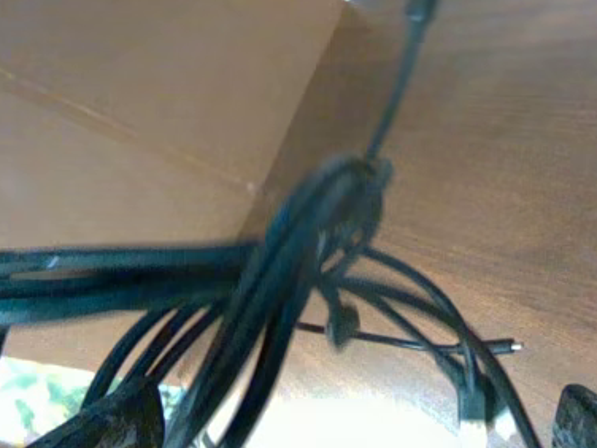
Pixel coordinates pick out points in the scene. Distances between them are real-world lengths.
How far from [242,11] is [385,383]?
70.4 cm

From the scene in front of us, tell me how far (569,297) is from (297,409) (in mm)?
388

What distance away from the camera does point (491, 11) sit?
0.636 metres

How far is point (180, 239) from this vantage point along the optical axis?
3.202 feet

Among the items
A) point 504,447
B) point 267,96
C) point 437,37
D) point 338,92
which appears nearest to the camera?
point 504,447

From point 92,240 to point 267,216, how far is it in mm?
293

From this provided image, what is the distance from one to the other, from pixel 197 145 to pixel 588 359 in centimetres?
74.8

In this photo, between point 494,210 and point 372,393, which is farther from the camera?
point 372,393

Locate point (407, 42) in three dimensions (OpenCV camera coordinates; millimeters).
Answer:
(168, -280, 779)

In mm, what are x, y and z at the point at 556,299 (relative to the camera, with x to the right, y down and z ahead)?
(221, 65, 418)

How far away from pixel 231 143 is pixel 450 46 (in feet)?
1.492

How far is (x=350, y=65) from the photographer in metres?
0.910

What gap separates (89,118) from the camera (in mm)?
874

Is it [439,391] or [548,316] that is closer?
[548,316]

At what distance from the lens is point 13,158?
2.754 ft

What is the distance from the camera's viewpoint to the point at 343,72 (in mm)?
923

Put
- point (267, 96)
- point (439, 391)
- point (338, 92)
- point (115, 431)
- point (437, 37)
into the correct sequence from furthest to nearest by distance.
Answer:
point (267, 96)
point (338, 92)
point (437, 37)
point (439, 391)
point (115, 431)

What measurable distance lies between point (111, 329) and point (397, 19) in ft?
2.370

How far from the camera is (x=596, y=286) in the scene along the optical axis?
393 millimetres

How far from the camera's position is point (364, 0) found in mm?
965

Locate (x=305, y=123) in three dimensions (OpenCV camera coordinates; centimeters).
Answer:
(1.6, -18.8, 96.9)

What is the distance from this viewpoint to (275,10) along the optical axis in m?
0.969
